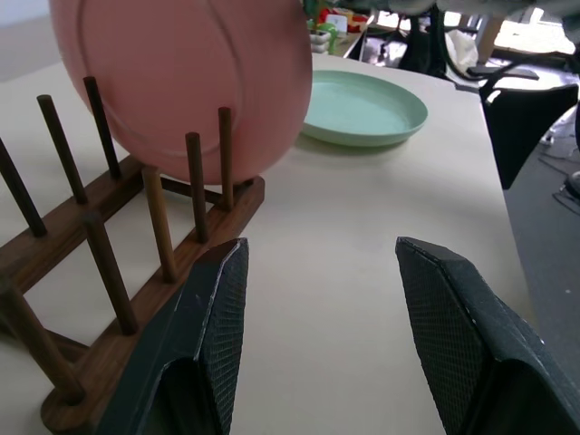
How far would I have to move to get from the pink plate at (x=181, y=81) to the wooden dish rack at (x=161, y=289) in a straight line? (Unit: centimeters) 13.0 cm
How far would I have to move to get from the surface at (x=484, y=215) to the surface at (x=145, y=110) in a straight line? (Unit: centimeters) 29.5 cm
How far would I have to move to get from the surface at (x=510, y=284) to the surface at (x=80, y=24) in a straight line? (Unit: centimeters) 34.2 cm
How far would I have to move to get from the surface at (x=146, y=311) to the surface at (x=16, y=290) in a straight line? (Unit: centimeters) 8.1 cm
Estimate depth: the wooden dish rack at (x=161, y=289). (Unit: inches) 8.2 in
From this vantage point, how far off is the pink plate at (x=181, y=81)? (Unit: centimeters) 22.6 cm
